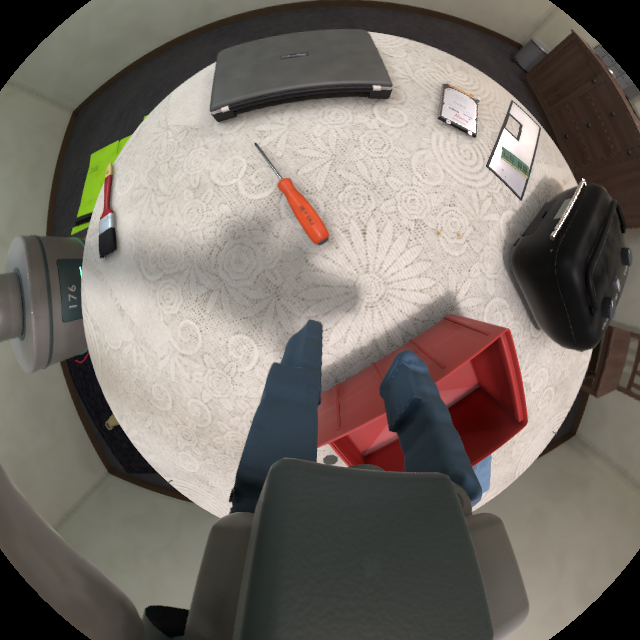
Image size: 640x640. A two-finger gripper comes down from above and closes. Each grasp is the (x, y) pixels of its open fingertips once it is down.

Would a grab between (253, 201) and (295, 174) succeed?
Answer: No

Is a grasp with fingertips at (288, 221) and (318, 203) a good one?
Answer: Yes

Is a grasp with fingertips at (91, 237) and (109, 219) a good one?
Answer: No

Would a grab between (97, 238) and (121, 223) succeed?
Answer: Yes

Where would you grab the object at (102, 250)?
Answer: [[97, 228], [122, 215]]

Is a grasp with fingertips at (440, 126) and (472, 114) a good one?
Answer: No

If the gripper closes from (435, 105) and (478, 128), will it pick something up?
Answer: Yes

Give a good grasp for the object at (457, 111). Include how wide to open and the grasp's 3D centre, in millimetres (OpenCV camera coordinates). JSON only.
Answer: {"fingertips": [[434, 96], [480, 120]], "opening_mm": 90, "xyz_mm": [234, -358, 235]}

